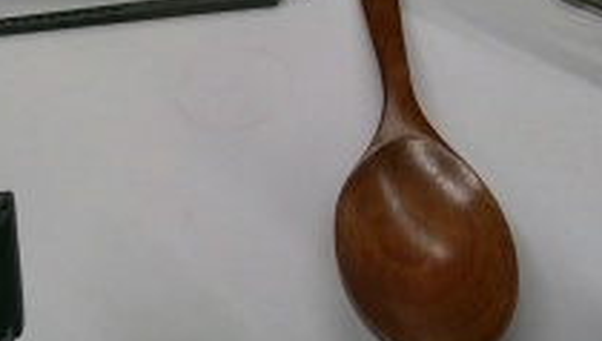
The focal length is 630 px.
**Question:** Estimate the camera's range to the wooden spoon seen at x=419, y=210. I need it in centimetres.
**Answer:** The depth is 14.9 centimetres.

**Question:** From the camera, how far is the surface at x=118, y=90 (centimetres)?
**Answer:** Roughly 20.6 centimetres.

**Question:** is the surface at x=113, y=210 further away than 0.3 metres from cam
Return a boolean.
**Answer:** False

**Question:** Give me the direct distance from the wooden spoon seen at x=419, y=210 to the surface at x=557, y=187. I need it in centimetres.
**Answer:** 4.5 centimetres or so.

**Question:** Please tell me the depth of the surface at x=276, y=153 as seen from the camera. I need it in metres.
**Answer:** It's roughly 0.182 metres from the lens.

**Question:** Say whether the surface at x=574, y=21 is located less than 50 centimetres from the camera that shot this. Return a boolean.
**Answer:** True

